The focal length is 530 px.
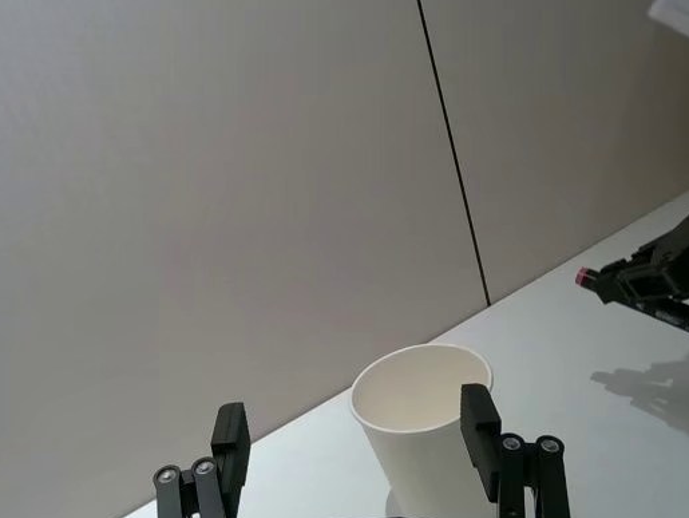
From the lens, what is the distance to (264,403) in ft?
1.658

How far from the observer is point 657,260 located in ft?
1.054

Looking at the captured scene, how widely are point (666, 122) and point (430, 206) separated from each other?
399mm

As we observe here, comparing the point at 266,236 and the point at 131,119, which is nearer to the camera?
the point at 131,119

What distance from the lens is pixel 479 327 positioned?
0.584 m

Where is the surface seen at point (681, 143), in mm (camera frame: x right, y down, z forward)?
(471, -161, 735)

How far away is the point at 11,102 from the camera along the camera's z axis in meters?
0.364

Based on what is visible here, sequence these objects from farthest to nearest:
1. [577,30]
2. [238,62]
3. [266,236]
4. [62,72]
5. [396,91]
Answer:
1. [577,30]
2. [396,91]
3. [266,236]
4. [238,62]
5. [62,72]

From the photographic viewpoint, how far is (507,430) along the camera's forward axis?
0.429 metres

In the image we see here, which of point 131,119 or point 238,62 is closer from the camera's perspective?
point 131,119

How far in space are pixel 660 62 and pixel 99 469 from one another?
0.790 meters

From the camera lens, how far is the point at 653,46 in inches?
26.28

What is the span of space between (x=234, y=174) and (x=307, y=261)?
10.8 centimetres

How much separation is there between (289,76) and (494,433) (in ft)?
1.240

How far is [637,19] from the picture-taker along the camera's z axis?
0.646 metres

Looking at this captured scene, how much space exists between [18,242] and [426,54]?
40.5 centimetres

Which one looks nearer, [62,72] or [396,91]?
[62,72]

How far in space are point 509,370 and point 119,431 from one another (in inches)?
13.83

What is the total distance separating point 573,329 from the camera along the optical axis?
21.03 inches

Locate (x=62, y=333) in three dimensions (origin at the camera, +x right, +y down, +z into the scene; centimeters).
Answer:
(-22.1, 5.8, 40.7)

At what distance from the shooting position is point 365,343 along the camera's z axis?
0.553 meters

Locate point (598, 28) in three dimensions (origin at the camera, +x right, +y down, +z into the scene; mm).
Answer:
(304, -275, 620)

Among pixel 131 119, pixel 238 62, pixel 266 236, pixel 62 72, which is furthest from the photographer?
pixel 266 236
